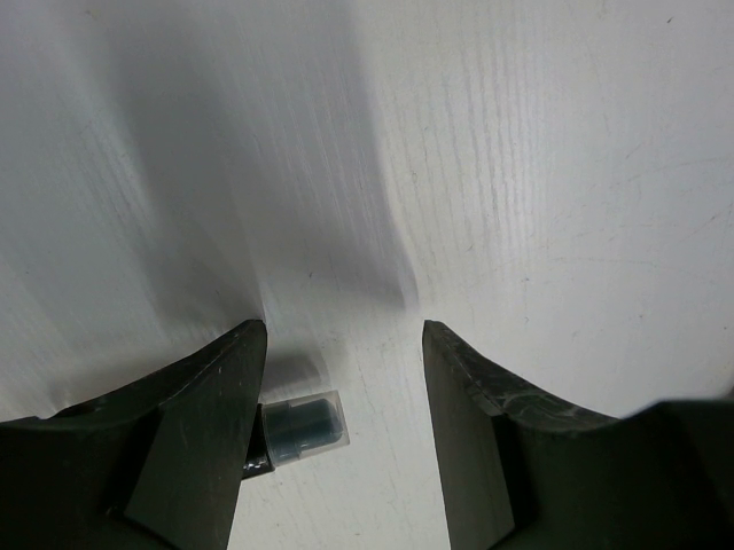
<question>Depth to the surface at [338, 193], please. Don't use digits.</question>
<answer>thirteen centimetres</answer>
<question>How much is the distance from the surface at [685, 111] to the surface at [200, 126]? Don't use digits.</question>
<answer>fifteen centimetres</answer>
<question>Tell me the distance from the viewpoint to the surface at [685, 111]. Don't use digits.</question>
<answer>fourteen centimetres</answer>
